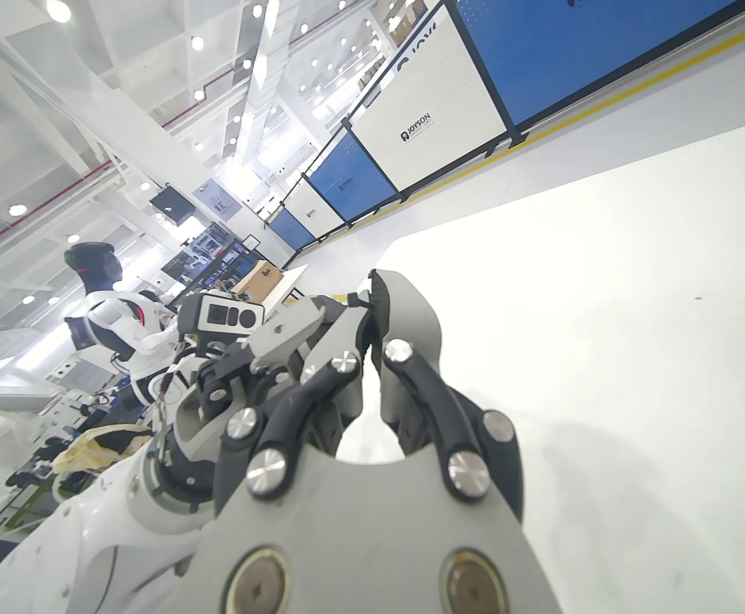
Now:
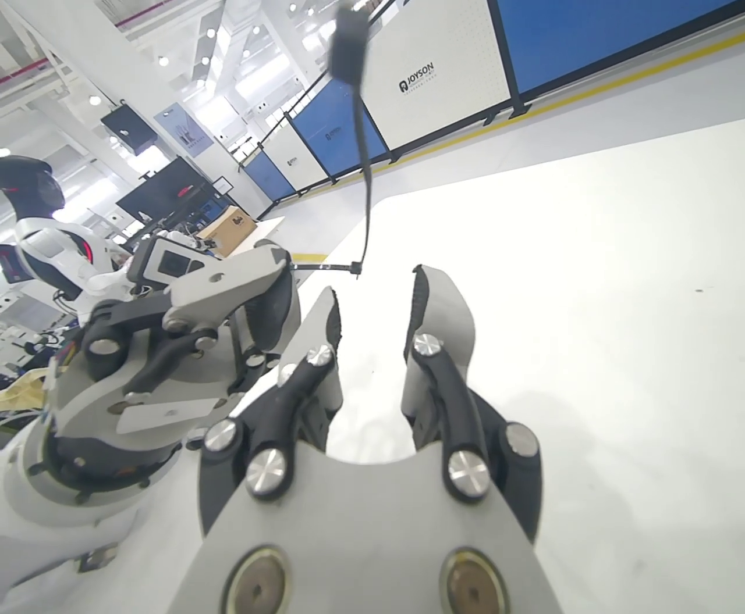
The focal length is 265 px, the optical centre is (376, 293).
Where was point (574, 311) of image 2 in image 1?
[585, 330]
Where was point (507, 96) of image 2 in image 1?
[503, 129]
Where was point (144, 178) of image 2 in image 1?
[184, 244]
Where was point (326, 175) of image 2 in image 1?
[342, 221]
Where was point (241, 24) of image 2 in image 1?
[261, 108]
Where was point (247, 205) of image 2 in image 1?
[273, 257]
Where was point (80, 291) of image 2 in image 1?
[133, 351]
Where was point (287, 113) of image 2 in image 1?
[304, 173]
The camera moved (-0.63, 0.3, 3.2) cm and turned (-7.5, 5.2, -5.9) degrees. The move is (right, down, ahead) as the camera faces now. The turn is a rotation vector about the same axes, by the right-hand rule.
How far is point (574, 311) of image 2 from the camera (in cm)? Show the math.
Same point in image 1: (585, 330)
Lens distortion: small
With the camera's turn undone = (585, 330) rotated by (7.5, -5.2, 5.9) degrees = (543, 312)
Parallax in x = 543 - 574 = -31 px
Pixels from centre = 543 - 376 = 167 px
Depth = (focal length * move right - pixels from centre * move ahead) / parallax = (265 * (-0.63) - 167 * 3.2) / (-31) = (-166.95 - 534.4) / (-31) = -701.35 / (-31) = 22.6 cm
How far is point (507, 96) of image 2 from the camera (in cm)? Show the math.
Same point in image 1: (503, 129)
Lens distortion: small
With the camera's turn undone = (503, 129) rotated by (7.5, -5.2, 5.9) degrees = (503, 99)
Parallax in x = 503 - 507 = -4 px, too small to triangulate
Estimated depth ~ 198.2 cm
